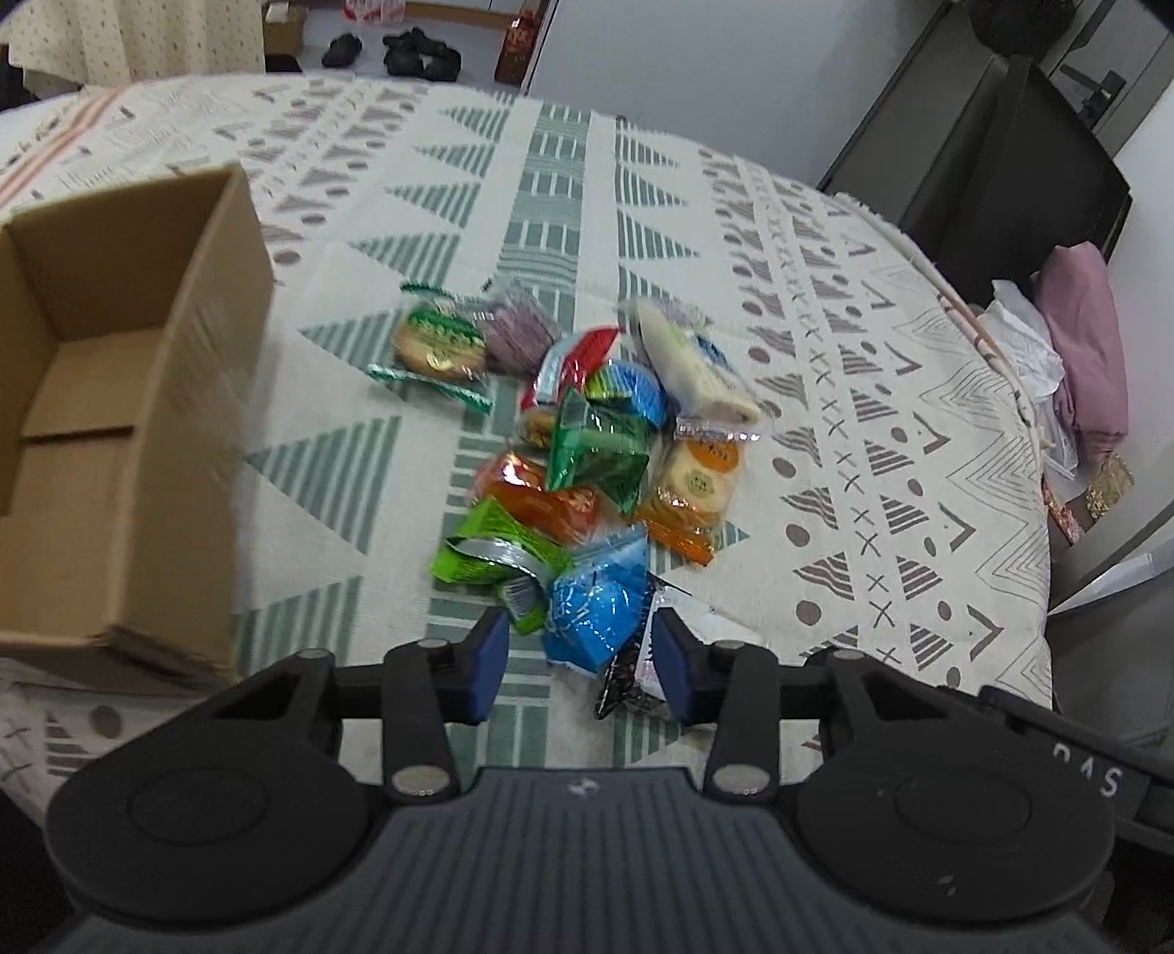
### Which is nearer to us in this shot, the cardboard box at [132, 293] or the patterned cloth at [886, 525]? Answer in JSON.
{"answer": "cardboard box"}

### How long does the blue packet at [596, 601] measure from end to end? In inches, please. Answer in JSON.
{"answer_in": 2.0}

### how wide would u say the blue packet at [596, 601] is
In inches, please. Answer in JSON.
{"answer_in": 1.3}

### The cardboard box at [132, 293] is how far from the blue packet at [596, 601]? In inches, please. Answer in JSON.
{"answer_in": 10.5}

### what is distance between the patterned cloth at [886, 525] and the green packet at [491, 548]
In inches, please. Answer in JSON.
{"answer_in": 9.8}

